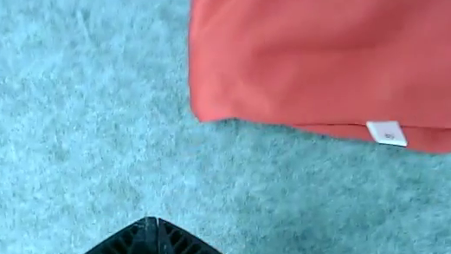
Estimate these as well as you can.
distance camera to the white tag near (384, 132) - 0.22 metres
